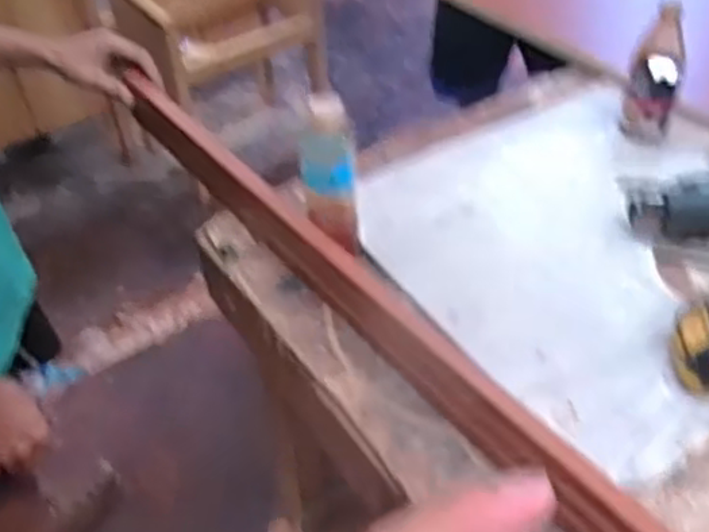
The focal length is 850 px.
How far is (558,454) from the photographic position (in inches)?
24.64

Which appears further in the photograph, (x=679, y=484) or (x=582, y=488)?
(x=679, y=484)

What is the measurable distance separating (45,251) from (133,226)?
0.880 ft

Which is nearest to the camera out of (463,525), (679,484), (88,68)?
(463,525)

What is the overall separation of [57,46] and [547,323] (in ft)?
2.20

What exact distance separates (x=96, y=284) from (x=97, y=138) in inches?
22.23

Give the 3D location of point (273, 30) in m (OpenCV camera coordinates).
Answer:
(-0.221, -0.643, 2.328)

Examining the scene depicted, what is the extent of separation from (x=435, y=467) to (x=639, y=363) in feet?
0.72

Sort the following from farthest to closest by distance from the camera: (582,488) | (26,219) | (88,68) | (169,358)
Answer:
(26,219) → (169,358) → (88,68) → (582,488)

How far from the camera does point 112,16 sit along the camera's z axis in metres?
2.32

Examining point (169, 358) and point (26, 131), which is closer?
point (169, 358)

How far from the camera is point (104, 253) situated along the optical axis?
2.30 meters

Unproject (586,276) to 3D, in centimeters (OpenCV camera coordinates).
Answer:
(24.0, 1.1, 86.9)

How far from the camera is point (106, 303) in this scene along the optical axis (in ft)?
7.21

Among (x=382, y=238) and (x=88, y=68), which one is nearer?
(x=382, y=238)

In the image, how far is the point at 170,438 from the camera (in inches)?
74.69

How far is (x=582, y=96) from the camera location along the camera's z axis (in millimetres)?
1126

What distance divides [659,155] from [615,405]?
1.354 feet

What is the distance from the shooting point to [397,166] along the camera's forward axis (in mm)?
1029

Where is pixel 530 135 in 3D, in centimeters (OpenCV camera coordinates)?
(22.5, -16.7, 108.0)

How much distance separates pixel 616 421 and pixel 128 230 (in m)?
1.87

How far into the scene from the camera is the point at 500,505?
0.20m

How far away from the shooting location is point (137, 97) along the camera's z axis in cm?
106.9
